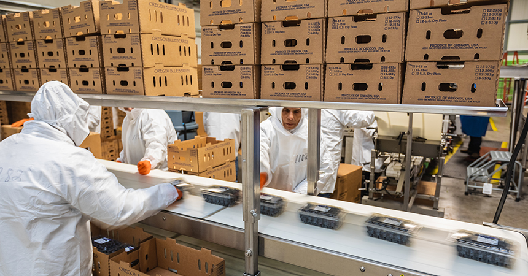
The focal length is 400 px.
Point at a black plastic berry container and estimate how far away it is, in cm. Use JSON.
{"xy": [390, 229], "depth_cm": 162.0}
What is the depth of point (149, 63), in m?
1.90
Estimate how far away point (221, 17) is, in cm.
167.0
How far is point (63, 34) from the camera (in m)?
2.12
